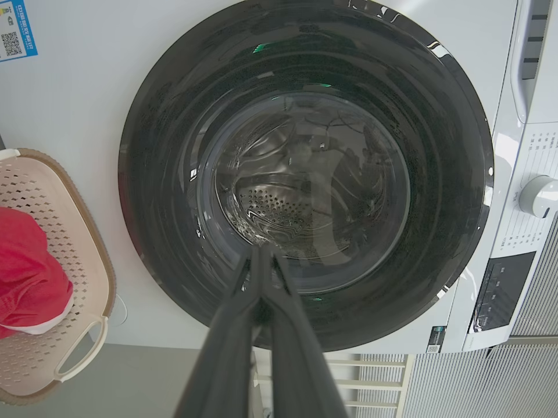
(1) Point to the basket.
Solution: (x=71, y=221)
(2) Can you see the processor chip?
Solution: No.
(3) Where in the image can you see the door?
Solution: (x=303, y=169)
